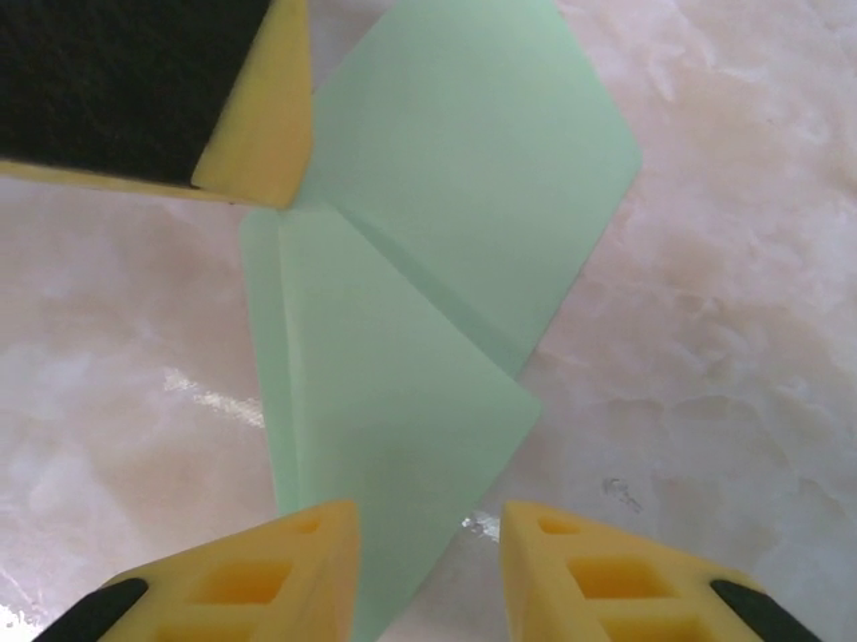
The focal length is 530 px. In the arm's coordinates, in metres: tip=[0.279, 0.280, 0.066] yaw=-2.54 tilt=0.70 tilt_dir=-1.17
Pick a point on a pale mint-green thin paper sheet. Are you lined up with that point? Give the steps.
Pale mint-green thin paper sheet: pixel (477, 153)
Going straight down, the gripper lands at: (395, 498)
Gap right in the picture ≈ 0.025 m
Gap up in the picture ≈ 0.109 m
Picture right, in the arm's axes = (cos(yaw), sin(yaw)) = (cos(-2.54), sin(-2.54)) = (-0.824, -0.566)
Picture up, in the arm's axes = (-sin(yaw), cos(yaw)) = (0.566, -0.824)
Move = gap right * picture right + gap up * picture up = 0.025 * (-0.824, -0.566) + 0.109 * (0.566, -0.824) = (0.041, -0.104) m
Goal = tip + move = (0.279, 0.280) + (0.041, -0.104) = (0.320, 0.176) m
Distance to move = sqrt(0.041^2 + (-0.104)^2) = 0.112 m
Lined up (within 0.02 m)? 0.112 >= 0.02, so no
